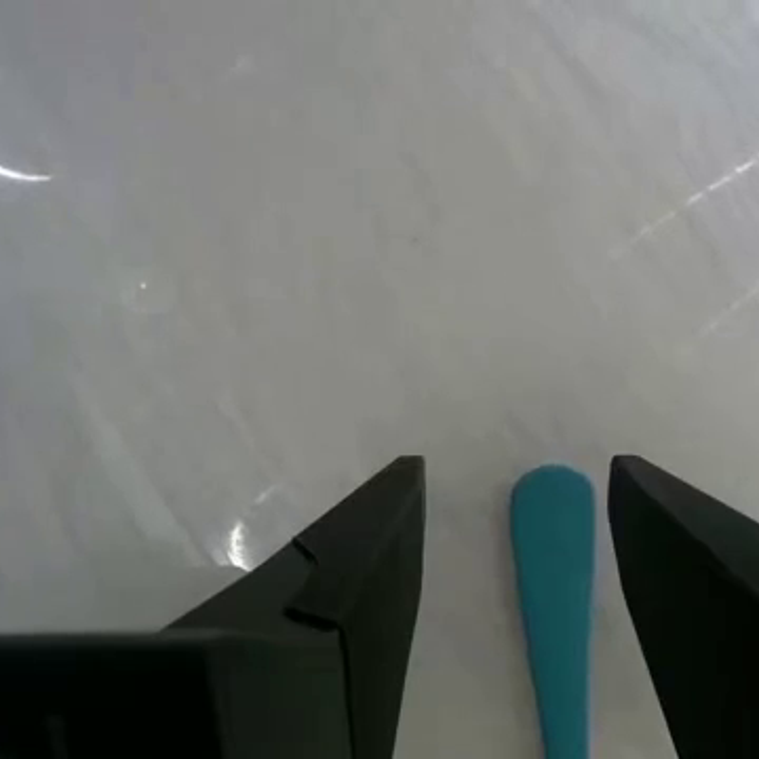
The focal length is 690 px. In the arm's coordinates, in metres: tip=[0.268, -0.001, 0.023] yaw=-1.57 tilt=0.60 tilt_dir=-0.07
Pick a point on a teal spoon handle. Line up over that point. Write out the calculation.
Teal spoon handle: pixel (551, 570)
Spot straight below the gripper: (512, 504)
Gap right in the image: about 0.008 m
Gap up in the image: about -0.013 m
Image right, in the arm's axes = (cos(yaw), sin(yaw)) = (cos(-1.57), sin(-1.57)) = (0.001, -1.000)
Image up, in the arm's axes = (-sin(yaw), cos(yaw)) = (1.000, 0.001)
Move = gap right * image right + gap up * image up = 0.008 * (0.001, -1.000) + (-0.013) * (1.000, 0.001) = (-0.013, -0.008) m
New position = tip + move = (0.268, -0.001) + (-0.013, -0.008) = (0.255, -0.009) m
Distance to move = sqrt((-0.013)^2 + (-0.008)^2) = 0.015 m
Lined up before the move (within 0.02 m)? 0.015 < 0.02, so yes
